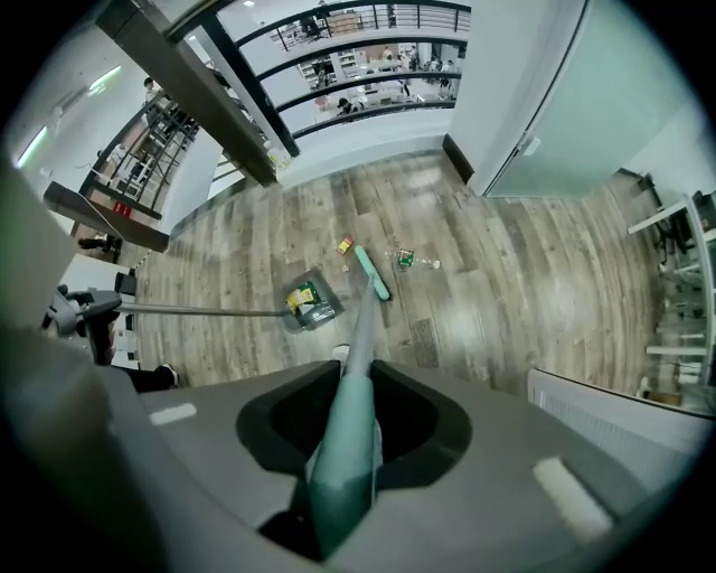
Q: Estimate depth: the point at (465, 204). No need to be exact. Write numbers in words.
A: Seventy-five centimetres
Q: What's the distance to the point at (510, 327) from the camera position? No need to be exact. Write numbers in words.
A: Sixty-two centimetres
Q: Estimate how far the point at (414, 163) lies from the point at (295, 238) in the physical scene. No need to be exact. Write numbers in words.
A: Eighty centimetres
